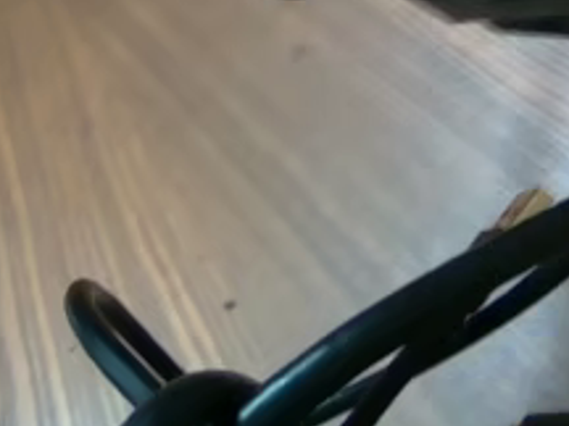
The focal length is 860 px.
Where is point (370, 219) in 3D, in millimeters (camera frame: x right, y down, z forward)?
(29, 3, 322)

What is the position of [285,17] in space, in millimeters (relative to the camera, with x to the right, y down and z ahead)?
(-1, -90, 407)

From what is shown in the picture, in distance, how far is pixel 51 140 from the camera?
0.475m

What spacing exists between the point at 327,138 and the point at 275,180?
0.027 metres

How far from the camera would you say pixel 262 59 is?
40.2cm

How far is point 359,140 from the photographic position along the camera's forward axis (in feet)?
1.127

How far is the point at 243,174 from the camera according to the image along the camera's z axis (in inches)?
14.58

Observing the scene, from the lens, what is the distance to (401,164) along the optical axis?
1.070 feet

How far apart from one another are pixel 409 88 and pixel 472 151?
0.139 ft

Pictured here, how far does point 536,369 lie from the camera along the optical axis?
0.859 feet

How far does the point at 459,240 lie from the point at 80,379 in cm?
17.1

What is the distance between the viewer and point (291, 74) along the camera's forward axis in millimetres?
384

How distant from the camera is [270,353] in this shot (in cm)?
31.5

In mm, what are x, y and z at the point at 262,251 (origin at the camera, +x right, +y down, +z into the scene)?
(-10, 15, 343)

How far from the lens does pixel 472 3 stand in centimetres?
22.0
